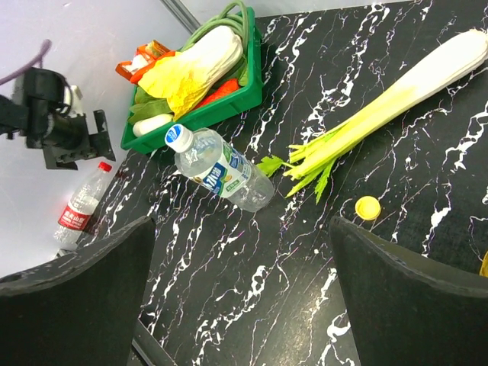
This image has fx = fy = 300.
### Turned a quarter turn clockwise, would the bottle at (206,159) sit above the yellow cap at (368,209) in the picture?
Yes.

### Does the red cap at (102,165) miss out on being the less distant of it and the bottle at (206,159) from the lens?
Yes.

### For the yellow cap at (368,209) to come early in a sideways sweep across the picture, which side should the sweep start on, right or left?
Right.

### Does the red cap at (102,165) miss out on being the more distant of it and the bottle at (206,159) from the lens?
No.

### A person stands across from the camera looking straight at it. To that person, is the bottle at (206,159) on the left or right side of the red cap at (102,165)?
Left.

